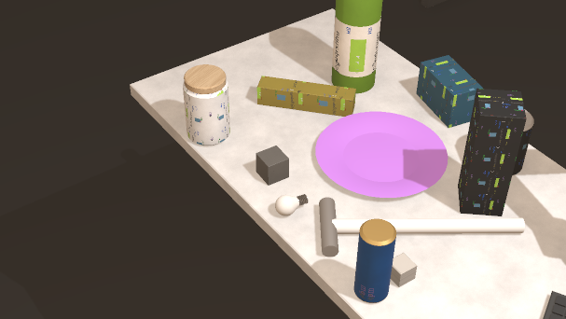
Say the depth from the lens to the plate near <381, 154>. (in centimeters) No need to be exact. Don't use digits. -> One hundred fifty centimetres.
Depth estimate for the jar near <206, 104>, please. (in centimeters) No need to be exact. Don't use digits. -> One hundred forty-five centimetres.
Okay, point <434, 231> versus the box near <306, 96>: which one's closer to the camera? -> Point <434, 231>.
